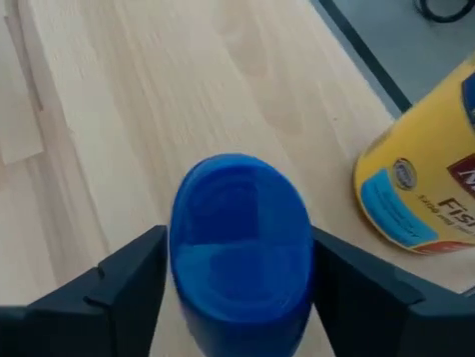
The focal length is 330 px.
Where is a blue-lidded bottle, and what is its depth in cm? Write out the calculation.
Pixel: (238, 249)
Opposite edges: (169, 256), (312, 256)
Span in the image = 312 - 169 = 143 px
Physical span ≈ 3.8 cm
Depth = focal length · physical span / span in the image = 330 · 3.8 / 143 = 8.8 cm
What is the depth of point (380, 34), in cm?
155.2
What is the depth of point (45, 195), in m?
0.329
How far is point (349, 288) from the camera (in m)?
0.076
